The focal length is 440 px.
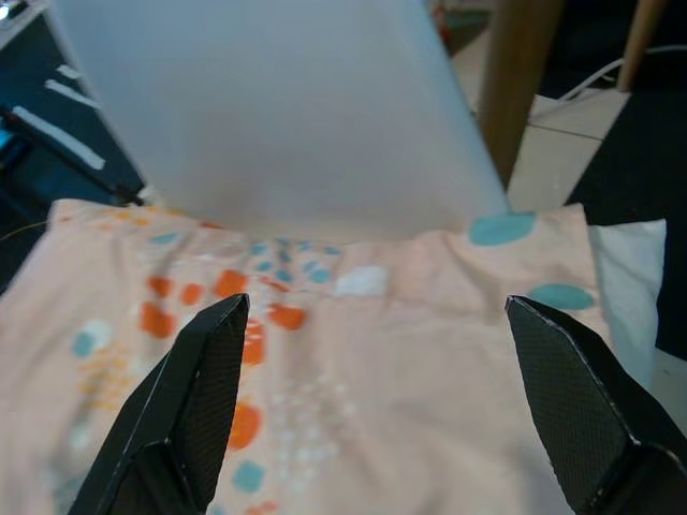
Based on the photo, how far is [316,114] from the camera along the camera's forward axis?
1.004 feet

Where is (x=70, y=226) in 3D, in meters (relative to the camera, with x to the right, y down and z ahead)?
(-0.334, -0.031, 0.529)

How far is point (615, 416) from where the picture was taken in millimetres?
71

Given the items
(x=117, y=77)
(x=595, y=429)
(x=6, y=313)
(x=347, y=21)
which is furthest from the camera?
(x=6, y=313)

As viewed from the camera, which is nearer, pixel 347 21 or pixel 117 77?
pixel 347 21

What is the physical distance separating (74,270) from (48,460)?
0.196m

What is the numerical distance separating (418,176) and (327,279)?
4.39 inches

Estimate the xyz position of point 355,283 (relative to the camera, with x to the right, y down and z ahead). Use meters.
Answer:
(0.010, 0.025, 0.343)

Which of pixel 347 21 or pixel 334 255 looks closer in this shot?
pixel 347 21

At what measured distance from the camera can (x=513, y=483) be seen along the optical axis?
0.211 m

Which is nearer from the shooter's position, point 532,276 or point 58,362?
point 532,276

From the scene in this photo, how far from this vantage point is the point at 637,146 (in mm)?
893

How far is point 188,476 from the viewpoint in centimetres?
7.1

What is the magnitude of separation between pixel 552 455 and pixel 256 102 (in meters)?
0.298

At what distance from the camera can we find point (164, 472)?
6.8 cm

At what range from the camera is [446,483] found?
227 mm

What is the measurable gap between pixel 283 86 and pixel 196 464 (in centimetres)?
27.4

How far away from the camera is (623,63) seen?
0.919 m

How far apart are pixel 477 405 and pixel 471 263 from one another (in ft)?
0.325

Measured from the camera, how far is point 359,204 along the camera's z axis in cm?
35.0

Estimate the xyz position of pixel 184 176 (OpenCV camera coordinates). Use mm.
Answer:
(-153, -72, 416)

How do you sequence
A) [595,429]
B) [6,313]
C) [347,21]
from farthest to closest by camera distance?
[6,313] > [347,21] > [595,429]
